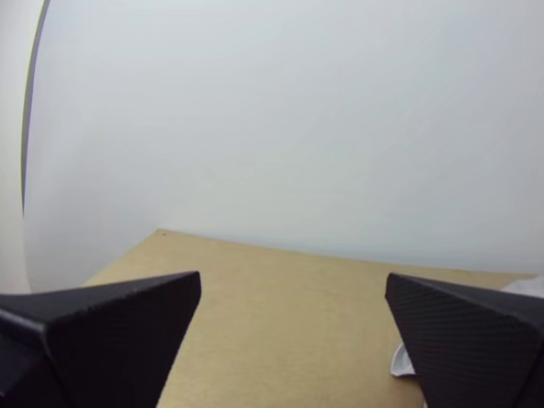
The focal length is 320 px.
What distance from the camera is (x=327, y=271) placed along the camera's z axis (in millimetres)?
506

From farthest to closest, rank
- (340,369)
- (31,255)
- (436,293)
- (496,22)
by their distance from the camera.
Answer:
(31,255) → (496,22) → (340,369) → (436,293)

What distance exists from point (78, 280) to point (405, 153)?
76.3 cm

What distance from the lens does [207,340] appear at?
29.7 cm

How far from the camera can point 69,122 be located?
567 millimetres

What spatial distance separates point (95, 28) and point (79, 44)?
50 mm

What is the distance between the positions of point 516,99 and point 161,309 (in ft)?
2.415

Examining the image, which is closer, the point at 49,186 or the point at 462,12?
the point at 462,12

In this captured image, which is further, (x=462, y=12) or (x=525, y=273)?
(x=525, y=273)

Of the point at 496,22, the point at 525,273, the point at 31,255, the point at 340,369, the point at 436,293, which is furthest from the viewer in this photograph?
the point at 31,255

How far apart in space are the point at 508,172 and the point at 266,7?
59.3 centimetres

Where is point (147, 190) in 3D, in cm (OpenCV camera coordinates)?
(-24.0, -2.5, 58.1)

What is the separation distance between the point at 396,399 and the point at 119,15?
0.763 m

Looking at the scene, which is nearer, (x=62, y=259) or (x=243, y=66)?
(x=243, y=66)

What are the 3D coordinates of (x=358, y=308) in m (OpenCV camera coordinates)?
(0.113, 0.139, 0.394)

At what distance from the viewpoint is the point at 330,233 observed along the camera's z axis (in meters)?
0.580

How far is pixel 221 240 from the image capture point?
0.590 meters

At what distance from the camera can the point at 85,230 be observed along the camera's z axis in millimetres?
610

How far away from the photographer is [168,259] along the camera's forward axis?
0.472m

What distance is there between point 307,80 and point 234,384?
47.7 cm

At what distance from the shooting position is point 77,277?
63.8 cm

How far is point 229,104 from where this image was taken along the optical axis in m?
0.541

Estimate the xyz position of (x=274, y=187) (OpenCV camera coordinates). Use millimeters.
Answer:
(4, -30, 566)
